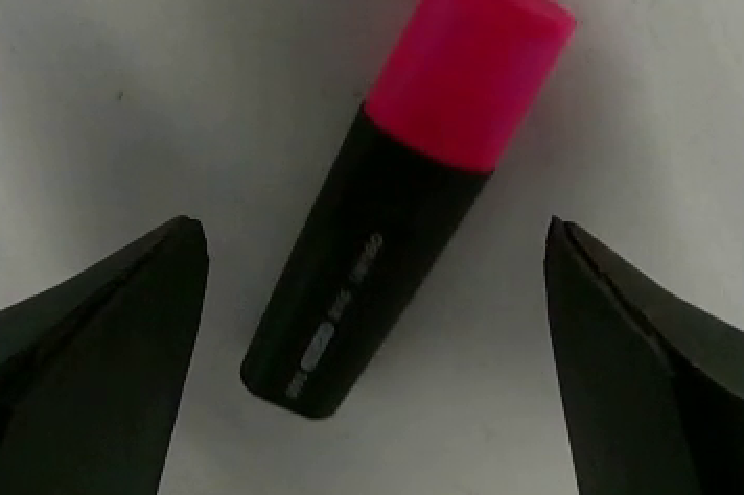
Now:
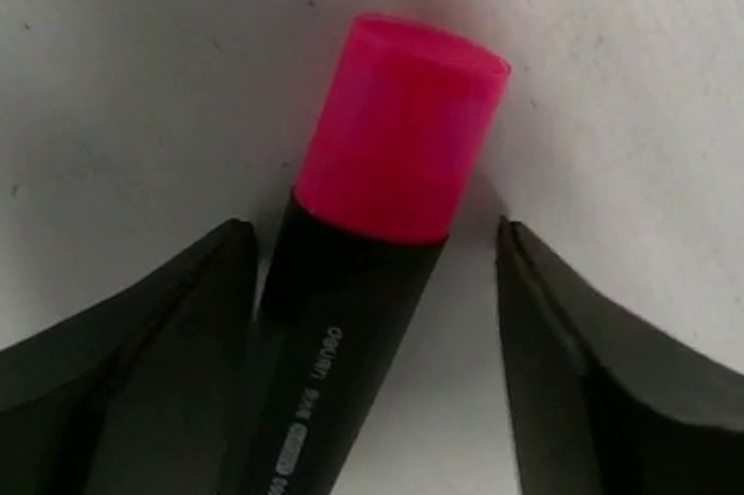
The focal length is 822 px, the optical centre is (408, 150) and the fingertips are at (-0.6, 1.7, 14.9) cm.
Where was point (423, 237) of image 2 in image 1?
[474, 164]
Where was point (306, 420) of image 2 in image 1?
[335, 321]
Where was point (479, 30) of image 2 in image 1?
out of view
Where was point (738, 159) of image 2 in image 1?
out of view
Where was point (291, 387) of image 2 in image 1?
[328, 286]
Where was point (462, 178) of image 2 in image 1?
[522, 110]
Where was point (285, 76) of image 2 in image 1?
[367, 10]
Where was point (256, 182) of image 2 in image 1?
[326, 110]
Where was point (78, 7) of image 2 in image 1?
out of view
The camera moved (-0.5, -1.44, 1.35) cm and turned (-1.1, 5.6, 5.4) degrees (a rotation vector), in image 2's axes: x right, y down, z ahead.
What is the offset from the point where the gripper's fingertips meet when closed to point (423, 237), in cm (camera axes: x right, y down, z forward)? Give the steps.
In image 1: (474, 164)
Lens distortion: small
With the camera's turn undone = (474, 164) rotated by (1.1, -5.6, -5.4) degrees = (394, 146)
Parallax in y = 146 - 237 = -91 px
Pixels from centre = 146 - 150 = -4 px
Depth = (focal length × move down - pixels from centre × move ahead) / parallax = (822 × (-1.44) - (-4) × 1.35) / (-91) = (-1183.68 - (-5.4)) / (-91) = -1178.28 / (-91) = 12.9 cm
Right of the camera = (x - centre x) × depth / focal length = (423 - 408) × 12.9 / 822 = 0.2 cm
Down from the camera = (y - centre y) × depth / focal length = (237 - 150) × 12.9 / 822 = 1.4 cm
From the fingertips = (right, down, depth) - fingertips = (0.2, 1.4, 12.9) - (-0.6, 1.7, 14.9) = (0.8, -0.3, -2.0) cm
Is that point where the fingertips would close? maybe
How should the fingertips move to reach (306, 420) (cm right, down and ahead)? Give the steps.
In image 1: (335, 321)
Lens distortion: small
With the camera's turn undone = (335, 321) rotated by (1.1, -5.6, -5.4) degrees = (270, 317)
Parallax in y = 317 - 420 = -103 px
Pixels from centre = 317 - 150 = 167 px
Depth = (focal length × move down - pixels from centre × move ahead) / parallax = (822 × (-1.44) - 167 × 1.35) / (-103) = (-1183.68 - 225.45) / (-103) = -1409.13 / (-103) = 13.7 cm
Right of the camera = (x - centre x) × depth / focal length = (306 - 408) × 13.7 / 822 = -1.7 cm
Down from the camera = (y - centre y) × depth / focal length = (420 - 150) × 13.7 / 822 = 4.5 cm
From the fingertips = (right, down, depth) - fingertips = (-1.7, 4.5, 13.7) - (-0.6, 1.7, 14.9) = (-1.1, 2.8, -1.2) cm
Is that point where the fingertips would close? maybe
